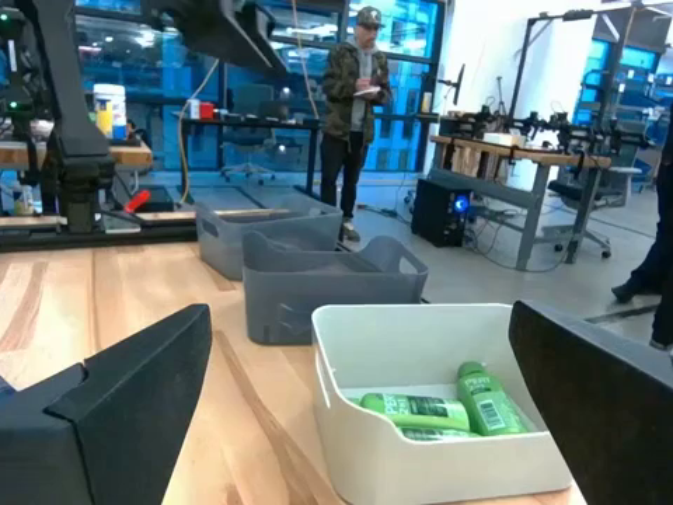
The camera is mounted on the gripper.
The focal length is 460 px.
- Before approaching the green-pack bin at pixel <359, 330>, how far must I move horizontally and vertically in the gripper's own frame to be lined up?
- Right: 1.4 cm, down: 13.9 cm
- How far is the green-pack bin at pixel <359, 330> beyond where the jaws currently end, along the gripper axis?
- Approximately 24.0 cm
